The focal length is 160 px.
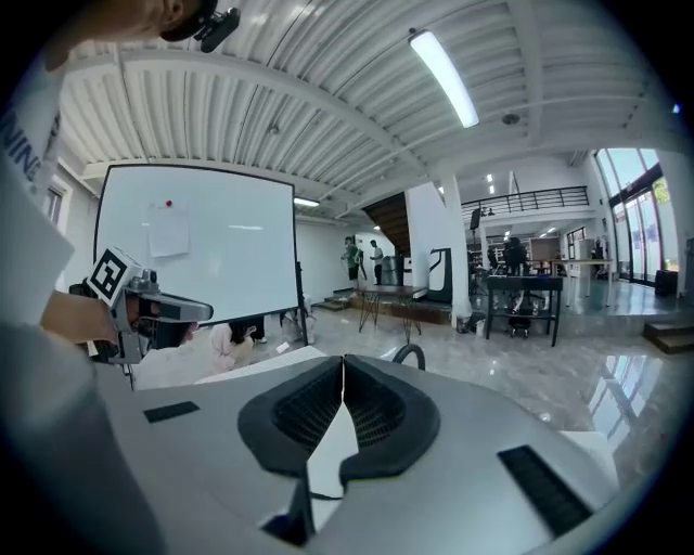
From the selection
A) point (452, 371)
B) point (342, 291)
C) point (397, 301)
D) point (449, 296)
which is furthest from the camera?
point (342, 291)

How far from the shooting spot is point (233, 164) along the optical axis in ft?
6.973

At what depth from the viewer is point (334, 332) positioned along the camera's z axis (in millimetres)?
2849

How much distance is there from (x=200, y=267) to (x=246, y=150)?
2.298m

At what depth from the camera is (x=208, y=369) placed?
62.42 inches

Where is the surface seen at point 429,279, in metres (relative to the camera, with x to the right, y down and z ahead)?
(1.790, 0.077, 3.214)

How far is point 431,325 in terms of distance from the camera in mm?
2687

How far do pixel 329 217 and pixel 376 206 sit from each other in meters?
1.468

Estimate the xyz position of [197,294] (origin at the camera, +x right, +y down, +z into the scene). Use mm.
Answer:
(-761, 99, 693)

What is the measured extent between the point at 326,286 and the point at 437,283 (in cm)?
324.4

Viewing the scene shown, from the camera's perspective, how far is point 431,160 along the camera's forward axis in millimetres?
2456

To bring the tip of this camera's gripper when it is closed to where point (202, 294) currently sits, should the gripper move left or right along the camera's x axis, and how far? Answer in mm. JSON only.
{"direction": "left", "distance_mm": 739}

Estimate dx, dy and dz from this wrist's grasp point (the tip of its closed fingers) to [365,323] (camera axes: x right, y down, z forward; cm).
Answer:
(43.9, 90.1, 306.7)

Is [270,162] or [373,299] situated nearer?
[270,162]

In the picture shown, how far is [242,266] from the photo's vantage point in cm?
87.4

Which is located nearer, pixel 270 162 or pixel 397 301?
pixel 270 162

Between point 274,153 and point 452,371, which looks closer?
point 452,371

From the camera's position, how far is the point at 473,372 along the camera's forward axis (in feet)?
4.199

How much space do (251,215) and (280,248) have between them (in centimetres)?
28.5

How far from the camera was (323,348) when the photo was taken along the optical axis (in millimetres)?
2248

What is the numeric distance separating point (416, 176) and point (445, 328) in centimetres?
283.3

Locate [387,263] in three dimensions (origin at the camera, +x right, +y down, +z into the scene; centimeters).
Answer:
(127.9, -33.7, 474.5)

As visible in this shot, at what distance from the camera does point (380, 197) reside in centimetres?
360.5

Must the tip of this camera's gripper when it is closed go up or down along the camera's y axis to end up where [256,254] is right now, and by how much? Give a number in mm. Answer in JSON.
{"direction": "up", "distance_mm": 183}

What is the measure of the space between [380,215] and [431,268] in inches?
85.95

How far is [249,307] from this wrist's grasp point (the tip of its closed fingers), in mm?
968

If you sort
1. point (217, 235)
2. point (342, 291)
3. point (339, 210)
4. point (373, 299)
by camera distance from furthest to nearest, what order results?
point (342, 291) → point (339, 210) → point (373, 299) → point (217, 235)
